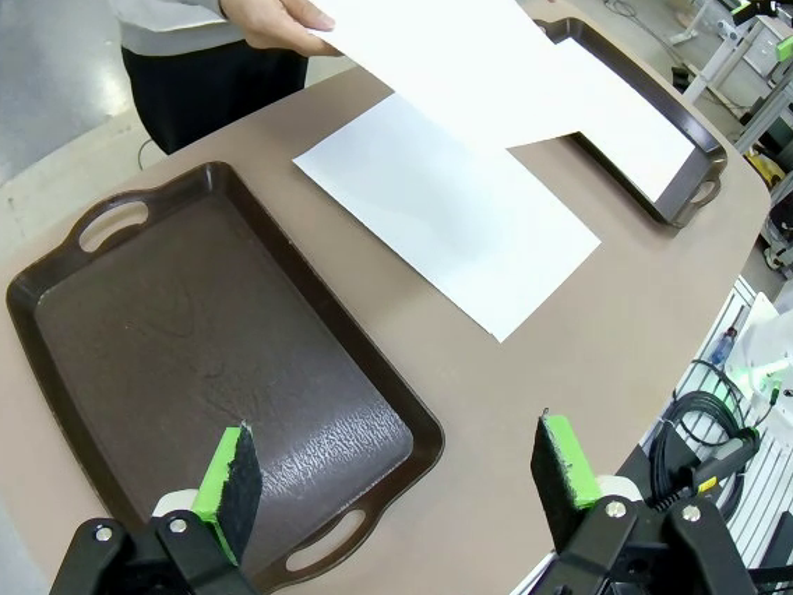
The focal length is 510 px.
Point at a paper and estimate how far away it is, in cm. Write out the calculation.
Pixel: (458, 210)
Edge pixels: (356, 118), (553, 291)
Span in the image = √((553 − 356)² + (291 − 118)²) = 262 px
Physical span ≈ 32.3 cm
Depth = focal length × physical span ÷ span in the image = 510 × 32.3 ÷ 262 = 62.9 cm
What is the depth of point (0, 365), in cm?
40.8
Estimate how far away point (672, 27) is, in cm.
274.1
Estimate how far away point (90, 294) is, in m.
0.456
